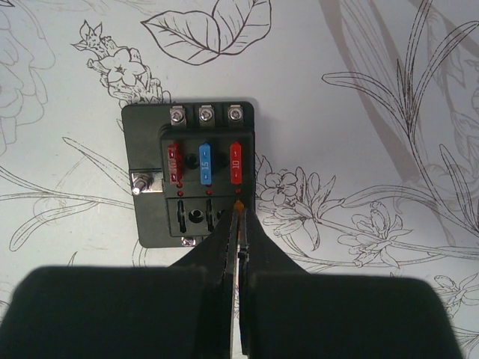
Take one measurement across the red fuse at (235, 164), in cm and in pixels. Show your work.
Actual size ≈ 2.1 cm
Edges: (235, 142), (235, 184)
Apparent size = 184 - 142 = 42 px
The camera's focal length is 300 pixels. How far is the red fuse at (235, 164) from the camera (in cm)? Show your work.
Depth = focal length * actual size / apparent size = 300 * 2.1 / 42 = 15.0 cm
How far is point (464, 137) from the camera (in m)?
0.171
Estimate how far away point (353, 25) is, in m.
0.150
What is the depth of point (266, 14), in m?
0.147
